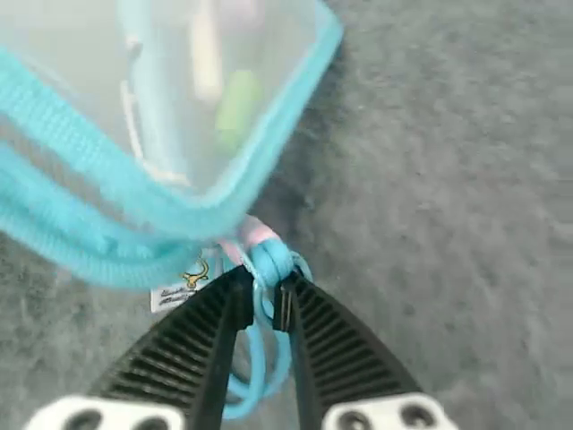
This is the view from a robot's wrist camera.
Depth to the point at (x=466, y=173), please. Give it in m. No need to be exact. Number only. 0.23
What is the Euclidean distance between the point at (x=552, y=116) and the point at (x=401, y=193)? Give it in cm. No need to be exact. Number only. 12
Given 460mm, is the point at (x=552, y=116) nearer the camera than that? yes
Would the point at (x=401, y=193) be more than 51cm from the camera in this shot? no
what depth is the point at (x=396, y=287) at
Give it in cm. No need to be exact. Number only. 21
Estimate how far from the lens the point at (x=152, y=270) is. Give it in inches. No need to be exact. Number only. 5
